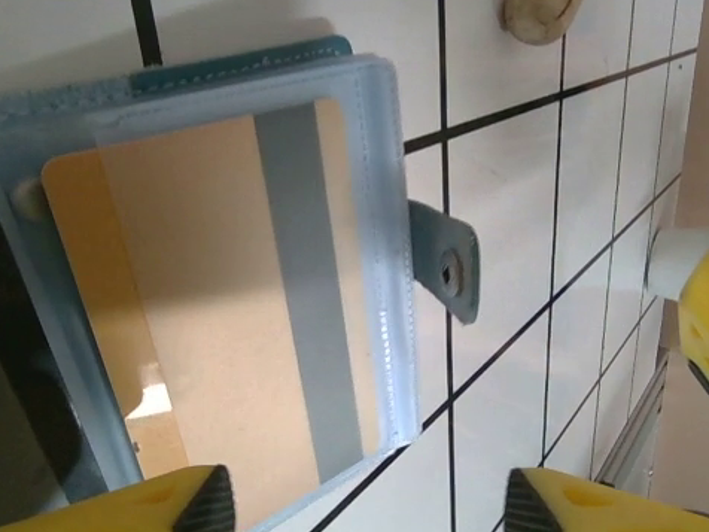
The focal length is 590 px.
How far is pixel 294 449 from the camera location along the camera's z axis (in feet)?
0.426

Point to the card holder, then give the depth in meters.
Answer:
(379, 187), 0.129 meters

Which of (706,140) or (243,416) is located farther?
(706,140)

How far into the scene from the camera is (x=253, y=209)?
0.358 ft

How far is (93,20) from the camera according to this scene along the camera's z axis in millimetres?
96

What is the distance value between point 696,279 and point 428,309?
0.087m

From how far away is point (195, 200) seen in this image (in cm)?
10.1

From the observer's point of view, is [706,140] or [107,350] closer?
[107,350]

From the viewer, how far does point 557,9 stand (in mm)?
189

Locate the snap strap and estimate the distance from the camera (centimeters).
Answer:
(444, 266), 14.2 centimeters

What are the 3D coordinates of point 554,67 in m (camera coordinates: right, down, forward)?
(0.084, -0.083, 0.247)

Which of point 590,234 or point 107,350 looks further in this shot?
point 590,234

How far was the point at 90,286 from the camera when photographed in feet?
0.302

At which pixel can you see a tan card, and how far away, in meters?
(200, 304), 0.106 meters

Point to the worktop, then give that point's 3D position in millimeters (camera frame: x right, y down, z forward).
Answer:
(498, 216), at (56, -19, 229)

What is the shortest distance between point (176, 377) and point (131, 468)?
1.8 centimetres

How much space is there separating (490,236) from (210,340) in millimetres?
144

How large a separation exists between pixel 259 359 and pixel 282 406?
0.013 m

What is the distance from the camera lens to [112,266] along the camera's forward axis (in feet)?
0.307

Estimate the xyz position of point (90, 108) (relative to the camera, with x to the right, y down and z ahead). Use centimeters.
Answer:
(-4.0, -2.4, 9.1)

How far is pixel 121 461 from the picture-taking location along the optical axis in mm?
102
